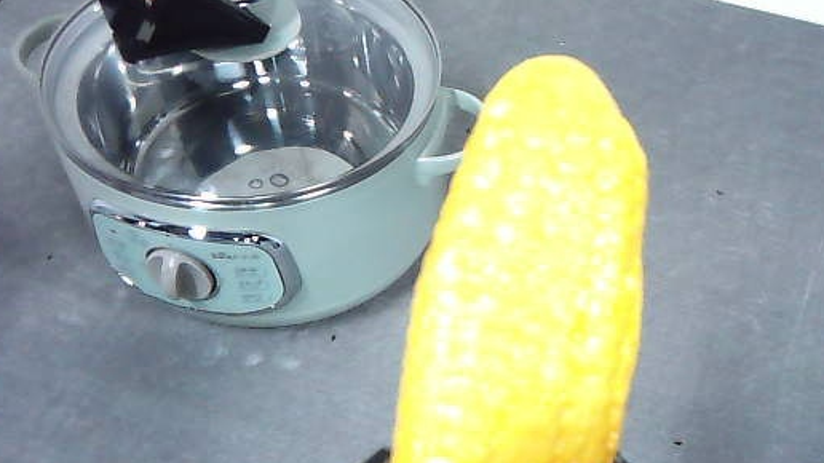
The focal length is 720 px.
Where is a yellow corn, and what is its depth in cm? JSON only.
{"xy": [526, 313], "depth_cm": 10.1}
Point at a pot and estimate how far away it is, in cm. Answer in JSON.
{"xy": [238, 209], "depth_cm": 39.2}
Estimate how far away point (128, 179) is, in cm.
40.1
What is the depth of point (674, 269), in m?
0.569
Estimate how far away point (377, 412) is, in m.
0.479
